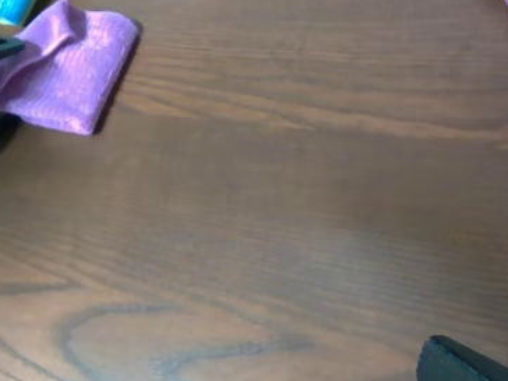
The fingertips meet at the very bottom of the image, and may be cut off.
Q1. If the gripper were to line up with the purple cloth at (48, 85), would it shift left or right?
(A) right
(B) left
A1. (B)

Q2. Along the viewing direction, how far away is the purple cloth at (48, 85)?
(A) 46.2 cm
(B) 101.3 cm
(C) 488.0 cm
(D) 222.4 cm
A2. (A)

